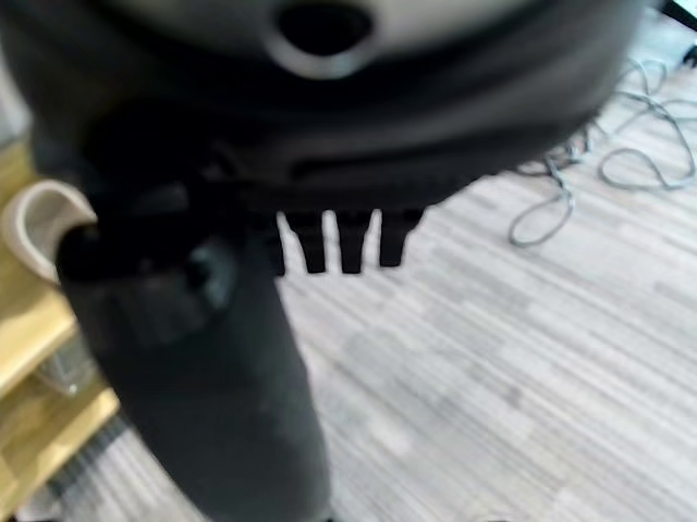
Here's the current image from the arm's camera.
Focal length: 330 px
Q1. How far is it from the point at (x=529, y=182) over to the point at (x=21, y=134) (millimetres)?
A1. 869mm

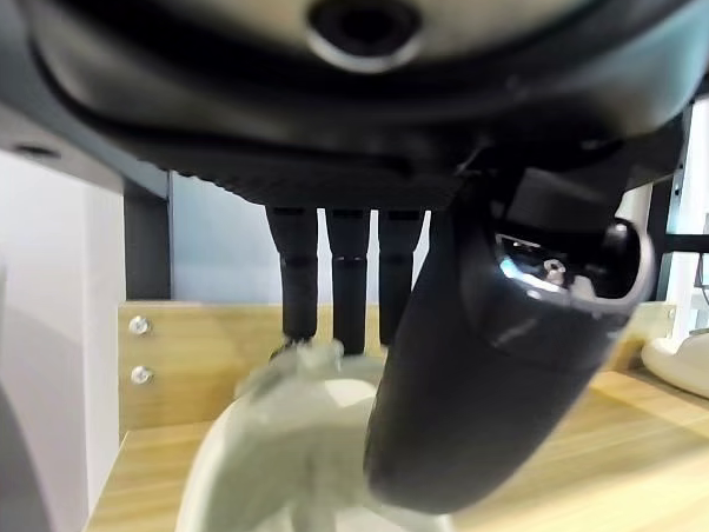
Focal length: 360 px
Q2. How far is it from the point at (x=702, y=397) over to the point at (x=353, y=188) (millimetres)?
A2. 593mm

